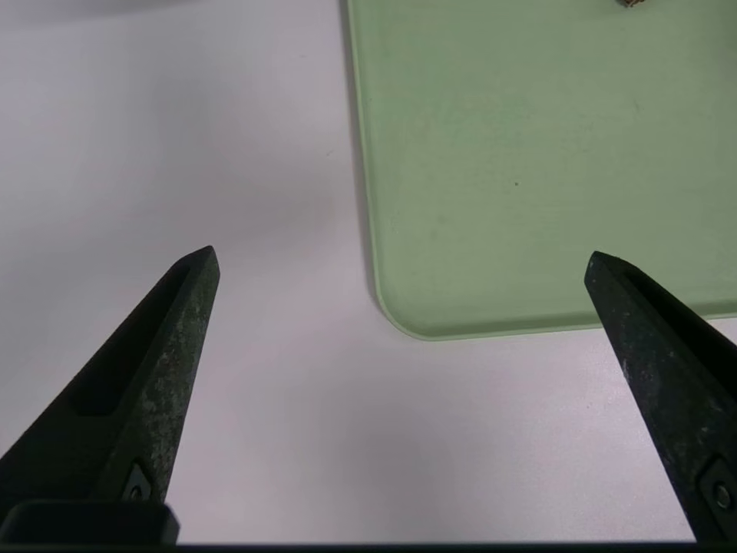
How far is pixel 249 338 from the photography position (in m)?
0.316

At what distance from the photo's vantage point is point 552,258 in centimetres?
29.4

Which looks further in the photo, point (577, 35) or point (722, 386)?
point (577, 35)

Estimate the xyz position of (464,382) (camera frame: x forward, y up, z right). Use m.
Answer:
(0.305, -0.065, 0.059)

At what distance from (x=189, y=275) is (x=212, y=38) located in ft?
0.841

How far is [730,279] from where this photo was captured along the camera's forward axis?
0.285 meters

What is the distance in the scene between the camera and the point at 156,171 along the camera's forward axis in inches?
12.45

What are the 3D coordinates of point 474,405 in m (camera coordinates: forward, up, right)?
(0.305, -0.079, 0.065)

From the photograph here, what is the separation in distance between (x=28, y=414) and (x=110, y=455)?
340mm

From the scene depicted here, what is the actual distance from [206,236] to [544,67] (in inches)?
9.03

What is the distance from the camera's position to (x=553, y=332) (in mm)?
297

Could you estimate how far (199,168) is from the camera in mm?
313

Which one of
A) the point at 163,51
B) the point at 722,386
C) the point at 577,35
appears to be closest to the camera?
the point at 722,386

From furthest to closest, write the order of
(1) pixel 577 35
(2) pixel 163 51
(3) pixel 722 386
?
(2) pixel 163 51, (1) pixel 577 35, (3) pixel 722 386

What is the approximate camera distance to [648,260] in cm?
28.9

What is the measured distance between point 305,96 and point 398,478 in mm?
246

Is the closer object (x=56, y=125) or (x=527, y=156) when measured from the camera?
(x=527, y=156)

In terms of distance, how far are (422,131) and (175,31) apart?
170 mm

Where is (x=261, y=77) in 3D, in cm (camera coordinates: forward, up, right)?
(30.7, 12.3, -6.7)

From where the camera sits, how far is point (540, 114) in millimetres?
290

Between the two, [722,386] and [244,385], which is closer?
[722,386]

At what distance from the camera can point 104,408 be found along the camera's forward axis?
0.076m

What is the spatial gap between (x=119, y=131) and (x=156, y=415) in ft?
0.950
